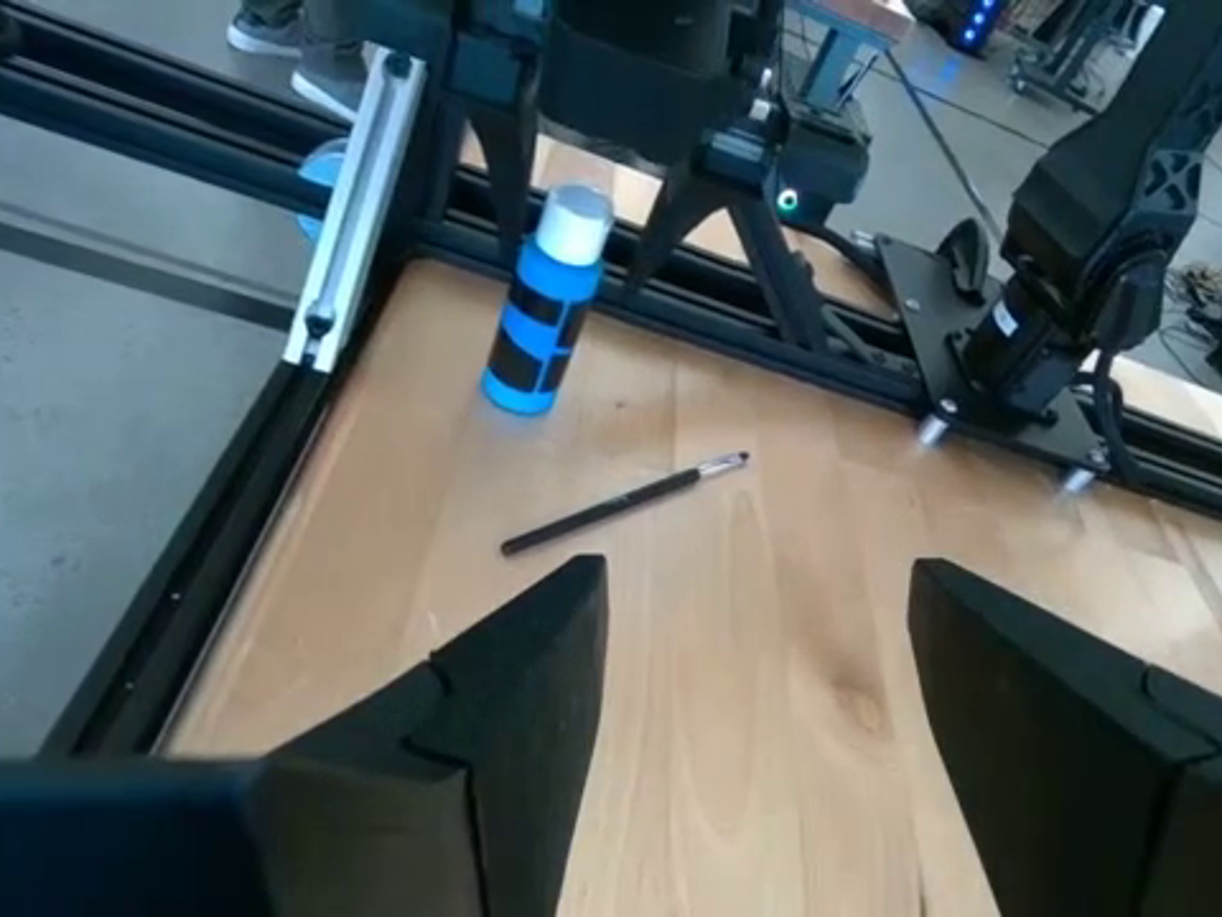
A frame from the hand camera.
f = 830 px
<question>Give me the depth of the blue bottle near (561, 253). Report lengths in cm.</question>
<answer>The camera sees the blue bottle near (561, 253) at a depth of 31.5 centimeters.</answer>
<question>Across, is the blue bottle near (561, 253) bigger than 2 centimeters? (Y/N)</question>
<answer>Y</answer>
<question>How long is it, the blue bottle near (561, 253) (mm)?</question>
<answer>The true length of the blue bottle near (561, 253), not its pixel size, is 102 millimeters.</answer>
